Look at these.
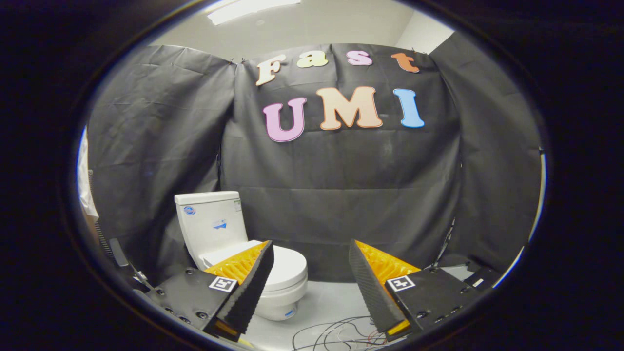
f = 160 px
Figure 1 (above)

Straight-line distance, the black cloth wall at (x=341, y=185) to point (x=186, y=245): 87.8 centimeters.
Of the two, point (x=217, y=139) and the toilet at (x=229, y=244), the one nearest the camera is the toilet at (x=229, y=244).
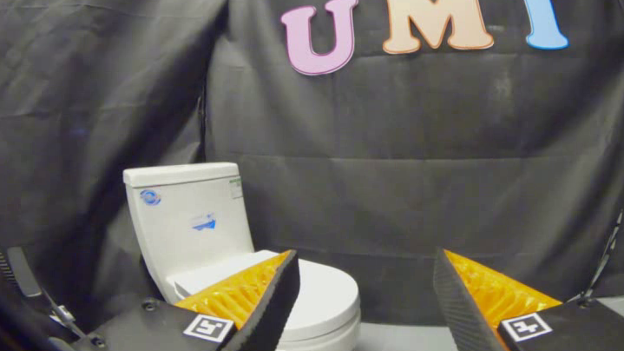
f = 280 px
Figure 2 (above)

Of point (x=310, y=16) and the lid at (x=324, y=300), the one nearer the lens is the lid at (x=324, y=300).
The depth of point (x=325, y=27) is 82.8 centimeters.
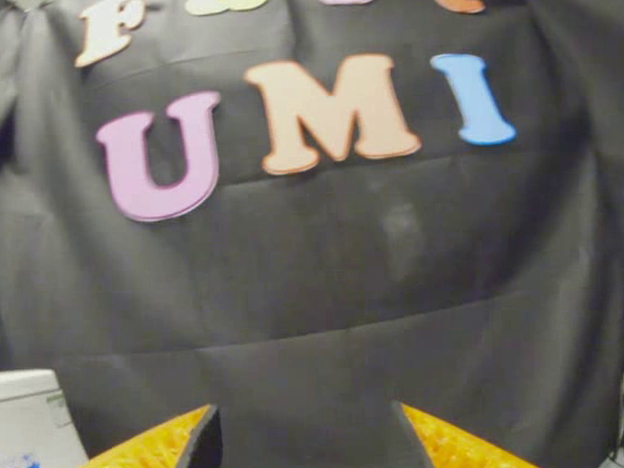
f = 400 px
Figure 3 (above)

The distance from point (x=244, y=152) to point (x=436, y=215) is 43.1 centimeters.
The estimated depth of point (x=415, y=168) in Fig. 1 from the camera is 74.1 centimeters.
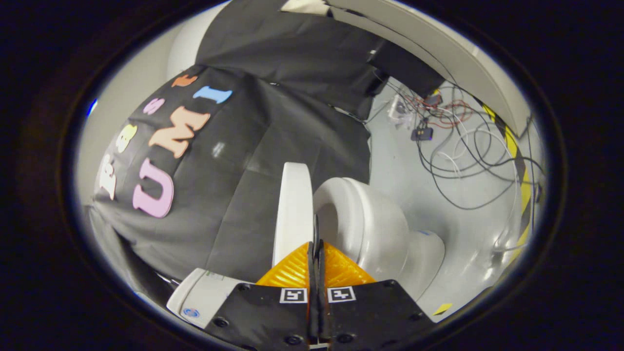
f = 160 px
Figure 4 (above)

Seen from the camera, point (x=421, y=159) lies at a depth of 57.3 centimeters.
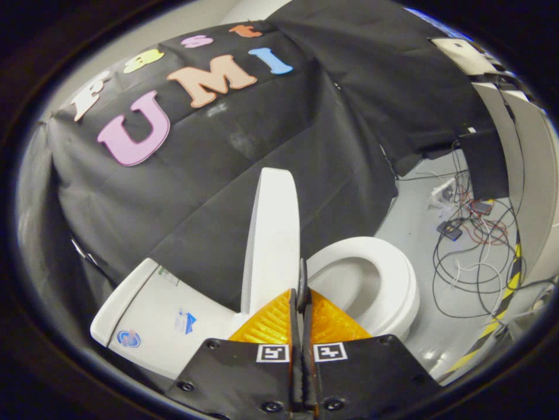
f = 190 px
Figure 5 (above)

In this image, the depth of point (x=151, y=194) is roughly 58.4 centimeters.
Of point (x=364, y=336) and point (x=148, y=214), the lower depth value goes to point (x=364, y=336).
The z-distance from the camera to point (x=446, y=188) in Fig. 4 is 41.5 centimeters.
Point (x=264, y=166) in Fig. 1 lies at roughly 93.9 centimeters from the camera.
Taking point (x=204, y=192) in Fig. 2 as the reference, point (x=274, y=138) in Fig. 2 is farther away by 23.0 centimeters.
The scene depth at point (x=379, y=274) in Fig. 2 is 91.0 centimeters.
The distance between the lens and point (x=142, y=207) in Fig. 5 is 56.5 centimeters.
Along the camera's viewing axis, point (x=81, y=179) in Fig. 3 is 79.5 centimeters out.
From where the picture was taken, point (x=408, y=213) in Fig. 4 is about 56.1 centimeters away.
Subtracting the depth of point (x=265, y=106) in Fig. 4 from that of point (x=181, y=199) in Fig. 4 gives -36.4 centimeters.
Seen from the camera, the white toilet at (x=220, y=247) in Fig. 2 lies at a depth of 78.9 centimeters.
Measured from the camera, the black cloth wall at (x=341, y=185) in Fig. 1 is 84.8 centimeters away.
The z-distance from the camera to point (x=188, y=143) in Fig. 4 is 64.8 centimeters.
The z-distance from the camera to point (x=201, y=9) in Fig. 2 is 90.8 centimeters.
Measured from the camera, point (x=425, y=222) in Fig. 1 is 71.9 centimeters away.
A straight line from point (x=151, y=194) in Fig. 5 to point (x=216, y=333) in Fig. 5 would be 56.0 centimeters long.
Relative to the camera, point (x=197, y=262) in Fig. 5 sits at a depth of 64.5 centimeters.
